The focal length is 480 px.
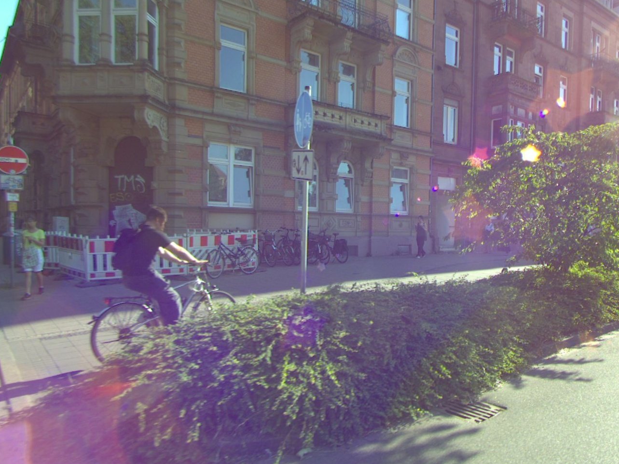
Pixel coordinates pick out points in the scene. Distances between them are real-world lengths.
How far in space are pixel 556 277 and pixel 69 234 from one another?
1083 centimetres

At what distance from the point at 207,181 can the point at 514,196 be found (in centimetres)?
941

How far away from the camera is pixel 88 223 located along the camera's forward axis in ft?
50.4

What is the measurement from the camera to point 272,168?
16.7 m

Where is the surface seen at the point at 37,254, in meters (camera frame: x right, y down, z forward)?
(-5.43, 0.44, 10.17)

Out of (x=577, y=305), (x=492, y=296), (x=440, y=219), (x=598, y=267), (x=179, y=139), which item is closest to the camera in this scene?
(x=492, y=296)

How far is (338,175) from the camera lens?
18438 mm

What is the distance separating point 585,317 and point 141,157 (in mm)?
13020

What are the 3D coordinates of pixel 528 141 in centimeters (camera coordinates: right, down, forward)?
(361, -144, 764)

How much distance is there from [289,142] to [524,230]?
400 inches

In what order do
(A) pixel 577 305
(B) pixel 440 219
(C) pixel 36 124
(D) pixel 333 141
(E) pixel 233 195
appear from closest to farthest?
1. (A) pixel 577 305
2. (E) pixel 233 195
3. (D) pixel 333 141
4. (C) pixel 36 124
5. (B) pixel 440 219

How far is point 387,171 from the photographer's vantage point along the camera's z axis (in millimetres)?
19915

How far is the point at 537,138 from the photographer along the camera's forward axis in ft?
25.0

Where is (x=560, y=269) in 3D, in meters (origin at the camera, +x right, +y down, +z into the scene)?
(4.69, 0.67, 8.55)

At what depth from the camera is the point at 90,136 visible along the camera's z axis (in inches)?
587

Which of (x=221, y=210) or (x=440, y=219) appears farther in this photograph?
(x=440, y=219)

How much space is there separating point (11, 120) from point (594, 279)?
77.9 feet

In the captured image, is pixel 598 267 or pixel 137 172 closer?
pixel 598 267

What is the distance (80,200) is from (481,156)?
39.2 feet

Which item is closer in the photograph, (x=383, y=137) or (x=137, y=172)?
(x=137, y=172)

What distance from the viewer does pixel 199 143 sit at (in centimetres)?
1530

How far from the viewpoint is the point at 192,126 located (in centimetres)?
1521

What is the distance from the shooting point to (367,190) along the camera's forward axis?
64.0 ft
